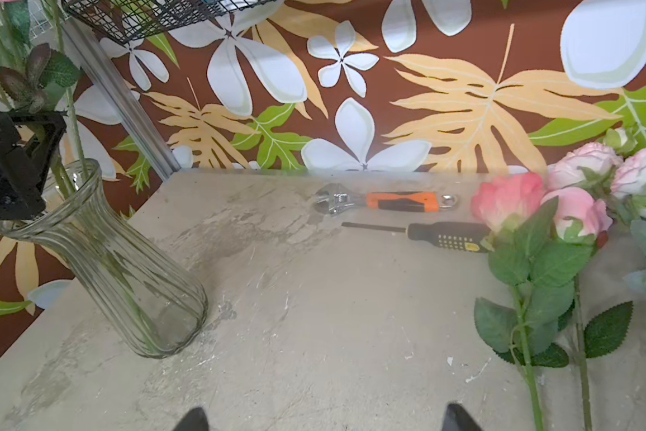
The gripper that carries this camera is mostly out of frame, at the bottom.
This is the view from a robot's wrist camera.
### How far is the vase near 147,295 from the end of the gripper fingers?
0.373 metres

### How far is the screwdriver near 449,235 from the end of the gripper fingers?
0.344 metres

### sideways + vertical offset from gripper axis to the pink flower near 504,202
0.178 metres to the right and 0.070 metres down

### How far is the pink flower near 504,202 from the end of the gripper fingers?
0.336 metres

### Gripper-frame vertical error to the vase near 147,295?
0.173 metres down

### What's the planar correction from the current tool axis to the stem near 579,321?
0.214 metres to the right and 0.129 metres down

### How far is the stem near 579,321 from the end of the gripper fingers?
0.310 metres

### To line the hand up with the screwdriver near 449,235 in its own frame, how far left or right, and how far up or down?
0.135 metres to the right and 0.116 metres down

